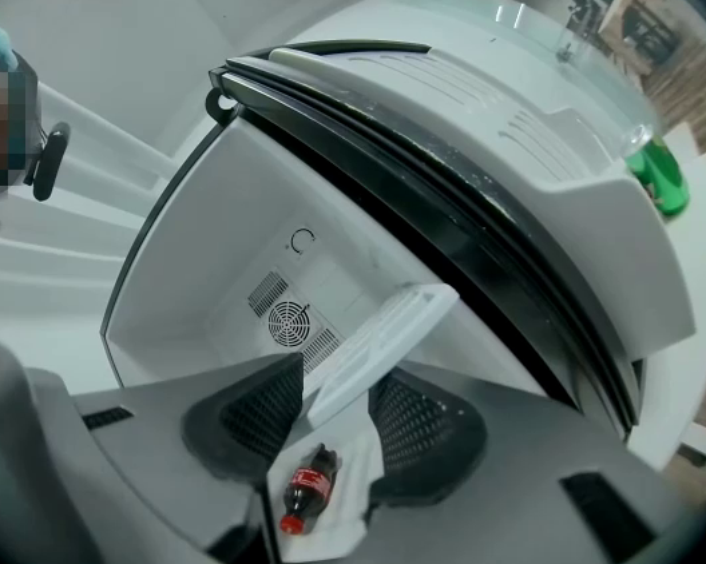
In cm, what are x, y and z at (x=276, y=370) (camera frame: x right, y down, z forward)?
(-3.1, 3.7, 7.7)

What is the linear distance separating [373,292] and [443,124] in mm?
266

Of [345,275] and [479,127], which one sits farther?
[345,275]

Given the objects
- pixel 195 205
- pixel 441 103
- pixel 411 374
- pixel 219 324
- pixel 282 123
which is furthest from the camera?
pixel 219 324

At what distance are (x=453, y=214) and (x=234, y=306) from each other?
406mm

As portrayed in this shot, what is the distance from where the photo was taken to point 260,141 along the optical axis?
0.14 metres

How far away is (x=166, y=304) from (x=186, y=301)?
0.04 meters

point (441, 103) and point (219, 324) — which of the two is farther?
point (219, 324)

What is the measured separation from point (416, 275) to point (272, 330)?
1.015 feet

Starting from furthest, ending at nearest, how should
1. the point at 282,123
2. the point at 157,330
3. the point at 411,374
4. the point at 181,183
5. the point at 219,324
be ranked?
the point at 219,324, the point at 157,330, the point at 181,183, the point at 282,123, the point at 411,374

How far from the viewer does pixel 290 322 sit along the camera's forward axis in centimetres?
34.6

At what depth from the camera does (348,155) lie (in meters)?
0.09

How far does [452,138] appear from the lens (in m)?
0.08

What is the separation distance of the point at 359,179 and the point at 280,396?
113 millimetres

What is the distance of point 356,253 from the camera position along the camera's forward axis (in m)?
0.33

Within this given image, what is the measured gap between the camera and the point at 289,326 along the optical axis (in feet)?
1.14

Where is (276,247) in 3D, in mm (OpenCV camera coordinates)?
(-142, -62, 352)

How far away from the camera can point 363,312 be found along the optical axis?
0.33 m

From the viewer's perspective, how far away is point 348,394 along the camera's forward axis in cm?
7.9

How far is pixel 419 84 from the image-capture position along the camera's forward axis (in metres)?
0.14

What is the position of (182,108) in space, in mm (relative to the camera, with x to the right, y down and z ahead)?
(-1235, -1237, 848)

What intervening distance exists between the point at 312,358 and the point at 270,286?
150 mm
